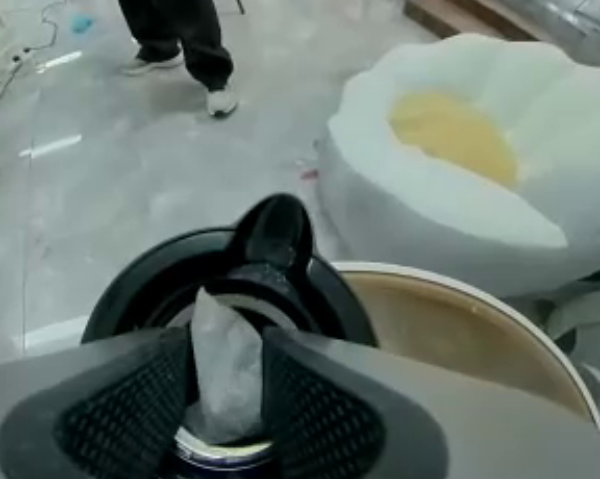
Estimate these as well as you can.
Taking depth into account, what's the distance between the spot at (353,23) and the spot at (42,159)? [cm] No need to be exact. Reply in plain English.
Measured in 3D, the distance from the spot at (353,23) to the spot at (42,159) is 170 centimeters.
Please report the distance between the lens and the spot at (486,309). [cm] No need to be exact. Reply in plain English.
The z-distance from the camera to the spot at (486,309) is 36 centimeters.
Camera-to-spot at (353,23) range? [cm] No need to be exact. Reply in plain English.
The spot at (353,23) appears at a camera distance of 153 centimeters.
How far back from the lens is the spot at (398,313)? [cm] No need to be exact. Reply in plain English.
From where the picture was taken, the spot at (398,313) is about 38 centimeters away.
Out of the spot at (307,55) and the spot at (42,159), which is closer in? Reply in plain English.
Between the spot at (307,55) and the spot at (42,159), the one that comes first in depth is the spot at (42,159).
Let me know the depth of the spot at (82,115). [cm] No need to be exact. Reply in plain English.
Relative to the camera, the spot at (82,115) sits at a depth of 98 centimeters.
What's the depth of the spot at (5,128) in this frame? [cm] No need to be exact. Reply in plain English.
The camera sees the spot at (5,128) at a depth of 89 centimeters.
